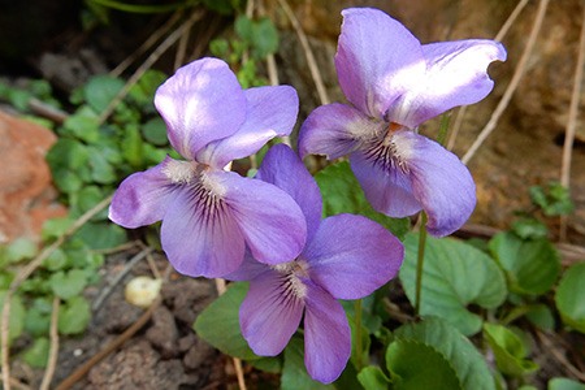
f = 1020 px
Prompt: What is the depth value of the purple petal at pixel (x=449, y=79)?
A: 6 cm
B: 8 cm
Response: B

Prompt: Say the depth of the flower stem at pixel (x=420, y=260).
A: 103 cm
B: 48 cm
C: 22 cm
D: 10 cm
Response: D

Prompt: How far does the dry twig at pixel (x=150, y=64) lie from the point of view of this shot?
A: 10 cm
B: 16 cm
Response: B

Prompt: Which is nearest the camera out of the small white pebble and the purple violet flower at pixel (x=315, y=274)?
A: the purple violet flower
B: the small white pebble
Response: A

